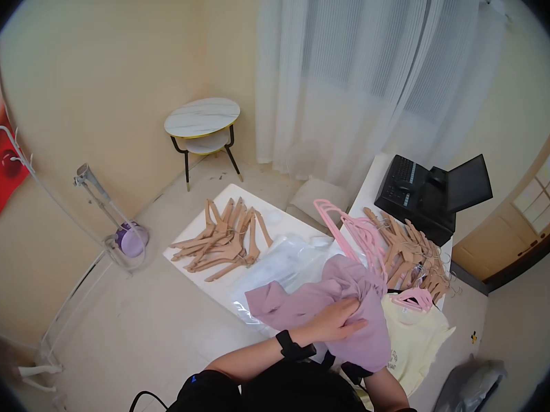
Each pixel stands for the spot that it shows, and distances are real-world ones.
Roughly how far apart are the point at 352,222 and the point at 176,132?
1194mm

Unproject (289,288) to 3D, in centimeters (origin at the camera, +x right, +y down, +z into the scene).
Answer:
(5.1, 29.3, 70.5)

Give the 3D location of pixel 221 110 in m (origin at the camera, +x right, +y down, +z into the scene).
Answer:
(-0.366, -0.649, 1.303)

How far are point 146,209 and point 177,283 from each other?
27.61 inches

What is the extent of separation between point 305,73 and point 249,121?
2.709 feet

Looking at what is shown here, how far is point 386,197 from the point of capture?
0.84m

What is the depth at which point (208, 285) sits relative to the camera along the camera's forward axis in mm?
746

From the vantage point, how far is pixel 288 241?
80.8cm

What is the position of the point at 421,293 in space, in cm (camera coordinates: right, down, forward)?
(53.0, 31.9, 57.9)

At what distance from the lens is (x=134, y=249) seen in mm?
1226

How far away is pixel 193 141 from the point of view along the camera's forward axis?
4.713 feet

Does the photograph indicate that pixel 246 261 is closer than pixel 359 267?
No

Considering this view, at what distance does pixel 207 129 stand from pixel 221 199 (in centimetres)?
58.7

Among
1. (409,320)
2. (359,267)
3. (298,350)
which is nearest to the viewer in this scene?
(298,350)

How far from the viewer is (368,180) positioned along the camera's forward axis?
97.3cm

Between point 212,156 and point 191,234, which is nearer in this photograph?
point 191,234

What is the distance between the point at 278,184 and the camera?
1.70m

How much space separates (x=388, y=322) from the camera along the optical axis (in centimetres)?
58.2

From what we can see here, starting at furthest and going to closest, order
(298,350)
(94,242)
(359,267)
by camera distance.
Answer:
1. (94,242)
2. (359,267)
3. (298,350)

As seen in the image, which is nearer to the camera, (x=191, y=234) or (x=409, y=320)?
(x=409, y=320)

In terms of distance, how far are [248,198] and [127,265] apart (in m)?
1.07

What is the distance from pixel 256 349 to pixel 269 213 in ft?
2.10

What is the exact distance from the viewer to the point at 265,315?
65.1cm
